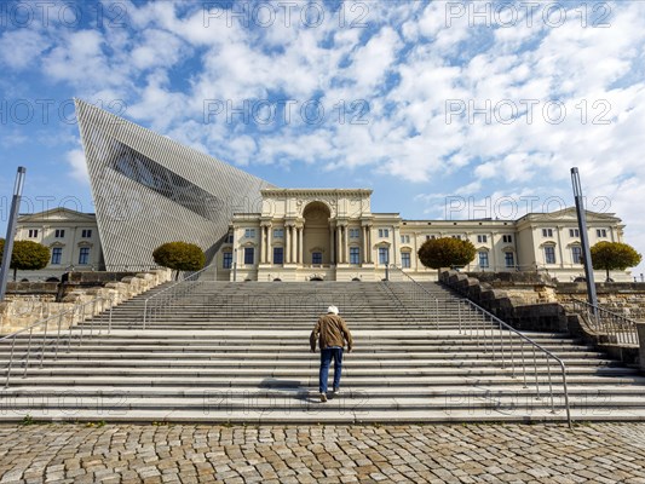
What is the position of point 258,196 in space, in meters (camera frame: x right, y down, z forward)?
(-9.82, -6.91, 57.61)

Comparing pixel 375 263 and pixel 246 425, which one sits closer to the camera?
pixel 246 425

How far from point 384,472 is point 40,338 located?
343 inches

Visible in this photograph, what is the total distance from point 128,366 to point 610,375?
871 centimetres

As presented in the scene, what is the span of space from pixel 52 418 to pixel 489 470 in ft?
18.0

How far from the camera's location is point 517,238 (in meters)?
53.2

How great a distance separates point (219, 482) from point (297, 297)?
13201mm

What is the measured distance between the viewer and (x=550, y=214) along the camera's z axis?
49.8 m

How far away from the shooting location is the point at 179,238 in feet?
146

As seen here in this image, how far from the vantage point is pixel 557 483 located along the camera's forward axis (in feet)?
11.1

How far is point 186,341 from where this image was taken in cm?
828

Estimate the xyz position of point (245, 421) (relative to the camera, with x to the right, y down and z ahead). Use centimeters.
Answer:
(-103, 240, 502)

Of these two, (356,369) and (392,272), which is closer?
(356,369)

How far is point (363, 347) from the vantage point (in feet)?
25.8

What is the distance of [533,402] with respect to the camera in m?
5.67

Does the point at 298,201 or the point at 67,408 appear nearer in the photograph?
the point at 67,408

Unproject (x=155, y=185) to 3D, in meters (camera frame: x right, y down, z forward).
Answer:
(-19.30, -6.48, 43.50)

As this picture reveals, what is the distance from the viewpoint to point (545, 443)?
4.37m

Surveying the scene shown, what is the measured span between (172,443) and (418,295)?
13.2 m

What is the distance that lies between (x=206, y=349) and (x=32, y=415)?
3014 mm

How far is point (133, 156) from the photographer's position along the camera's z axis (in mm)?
41842

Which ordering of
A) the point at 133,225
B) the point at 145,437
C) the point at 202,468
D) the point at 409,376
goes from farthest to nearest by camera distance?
the point at 133,225
the point at 409,376
the point at 145,437
the point at 202,468

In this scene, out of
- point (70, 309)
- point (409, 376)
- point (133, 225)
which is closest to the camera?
point (409, 376)
